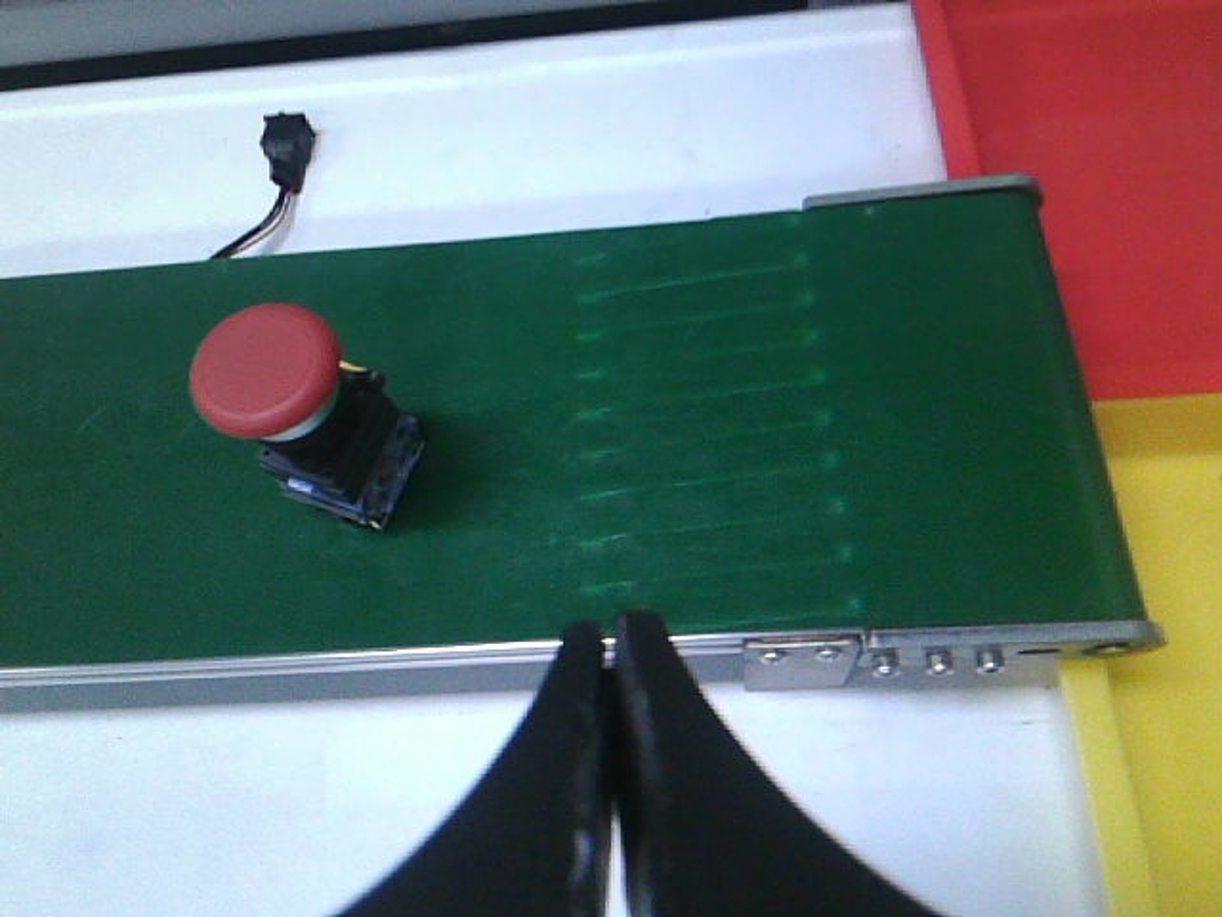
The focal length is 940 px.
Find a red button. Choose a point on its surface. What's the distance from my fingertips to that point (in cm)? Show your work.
Where the fingertips would meet: pixel (629, 694), depth ≈ 11.7 cm
Red button: pixel (264, 367), depth ≈ 23.0 cm
Forward = object depth − fingertip depth = 23.0 − 11.7 = 11.3 cm
Right of the fingertips ≈ -8.6 cm
Down from the fingertips ≈ -4.9 cm
Straight-line distance = √(forward² + right² + down²) = √(11.3² + (-8.6)² + (-4.9)²) = 15.0 cm
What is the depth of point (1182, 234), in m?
0.380
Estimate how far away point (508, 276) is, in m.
0.328
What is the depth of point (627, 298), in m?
0.318
